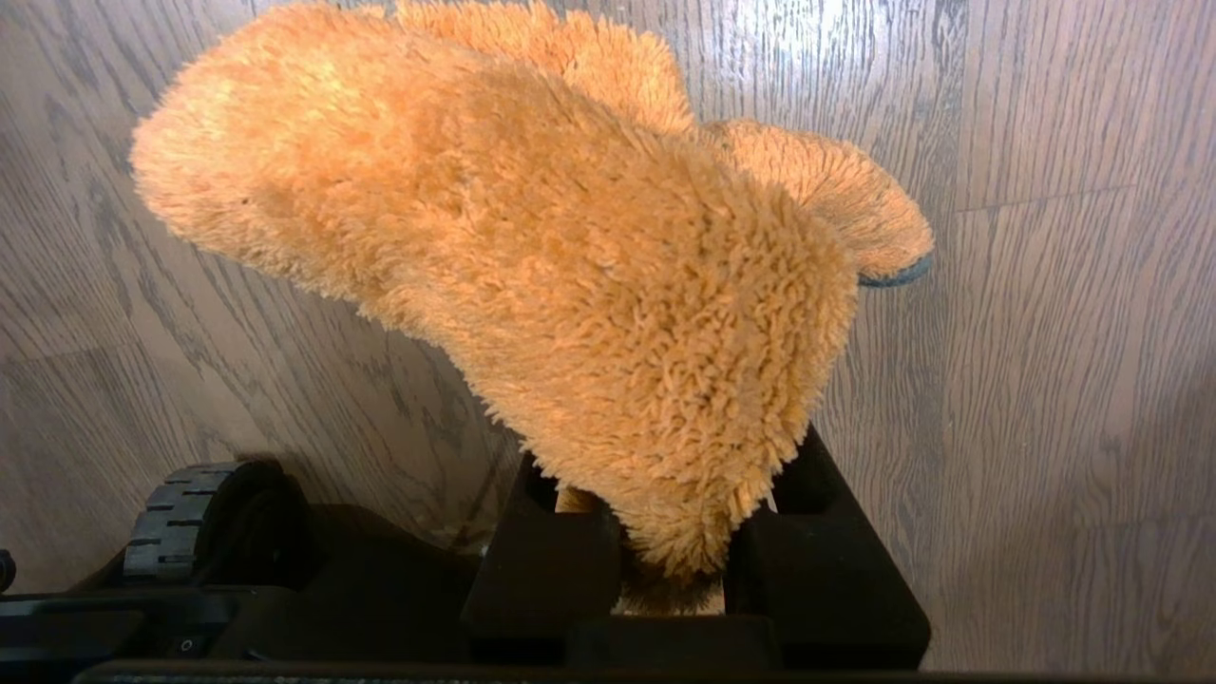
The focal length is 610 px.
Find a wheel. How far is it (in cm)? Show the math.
Location: (221, 525)
Edges: (136, 522), (306, 522)
Span in the image = 306 - 136 = 170 px
Actual span ≈ 12.9 cm
Depth = focal length * actual span / span in the image = 610 * 12.9 / 170 = 46.3 cm
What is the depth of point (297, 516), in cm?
53.9
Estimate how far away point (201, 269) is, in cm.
46.5
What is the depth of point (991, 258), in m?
0.45
